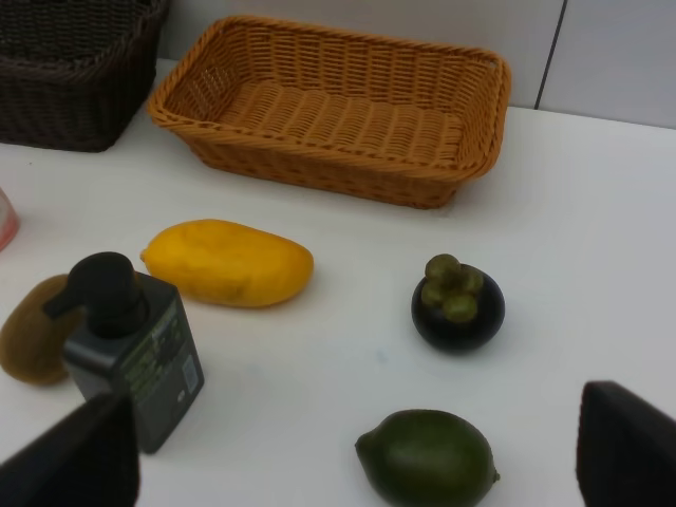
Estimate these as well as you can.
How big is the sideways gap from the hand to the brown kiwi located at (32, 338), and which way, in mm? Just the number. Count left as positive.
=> 188
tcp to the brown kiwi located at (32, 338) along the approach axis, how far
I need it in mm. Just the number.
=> 262
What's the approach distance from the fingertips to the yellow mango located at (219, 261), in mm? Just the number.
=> 321
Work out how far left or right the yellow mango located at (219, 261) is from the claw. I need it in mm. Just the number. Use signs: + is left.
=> 79
